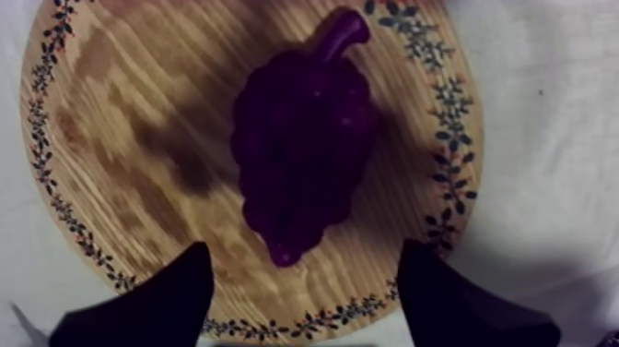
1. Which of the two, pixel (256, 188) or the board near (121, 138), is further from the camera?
board near (121, 138)
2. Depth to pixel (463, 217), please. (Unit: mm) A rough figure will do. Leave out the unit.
192
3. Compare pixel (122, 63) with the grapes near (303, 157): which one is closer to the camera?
grapes near (303, 157)
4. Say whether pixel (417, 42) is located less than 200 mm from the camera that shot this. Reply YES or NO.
YES
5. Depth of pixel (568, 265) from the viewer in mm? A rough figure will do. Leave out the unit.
217
